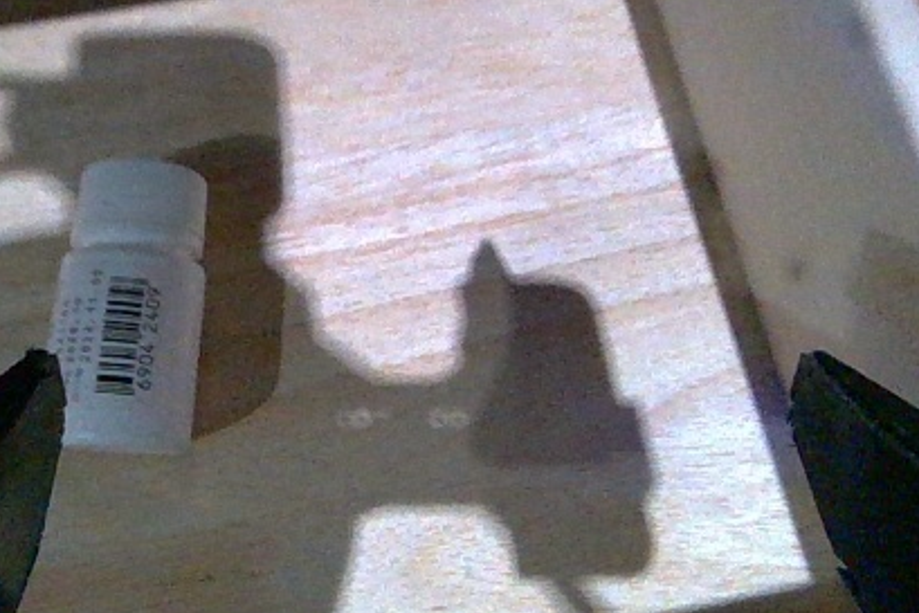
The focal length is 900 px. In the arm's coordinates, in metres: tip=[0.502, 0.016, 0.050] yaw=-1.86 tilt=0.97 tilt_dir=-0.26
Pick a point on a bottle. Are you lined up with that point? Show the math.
Bottle: at (135, 313)
Going straight down, the gripper lands at: (398, 492)
Error right in the picture ≈ -0.050 m
Error up in the picture ≈ 0.029 m
Picture right, in the arm's axes = (cos(yaw), sin(yaw)) = (cos(-1.86), sin(-1.86)) = (-0.285, -0.958)
Picture up, in the arm's axes = (-sin(yaw), cos(yaw)) = (0.958, -0.285)
Move = error right * picture right + error up * picture up = -0.050 * (-0.285, -0.958) + 0.029 * (0.958, -0.285) = (0.042, 0.040) m
New position = tip + move = (0.502, 0.016) + (0.042, 0.040) = (0.544, 0.056) m
Distance to move = sqrt(0.042^2 + 0.040^2) = 0.058 m
Lined up (within 0.02 m)? 0.058 >= 0.02, so no
